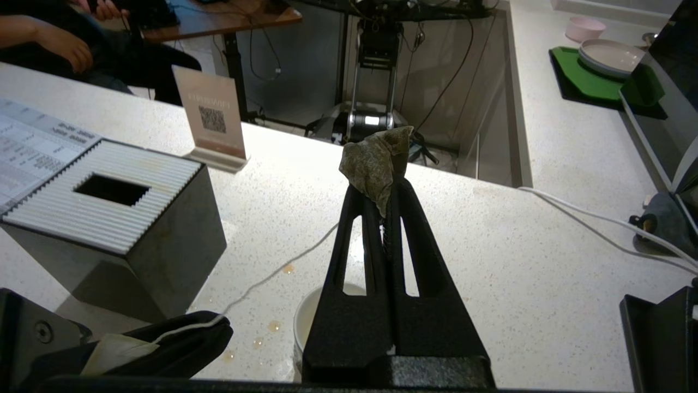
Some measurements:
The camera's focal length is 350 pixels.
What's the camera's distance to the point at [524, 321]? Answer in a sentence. That's 43.7 cm.
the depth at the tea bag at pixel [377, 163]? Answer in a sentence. It's roughly 11.9 cm from the lens.
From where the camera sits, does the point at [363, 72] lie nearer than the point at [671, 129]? nope
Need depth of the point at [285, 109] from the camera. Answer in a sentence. It's 181.6 cm away.
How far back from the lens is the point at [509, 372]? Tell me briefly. About 39.5 cm from the camera.
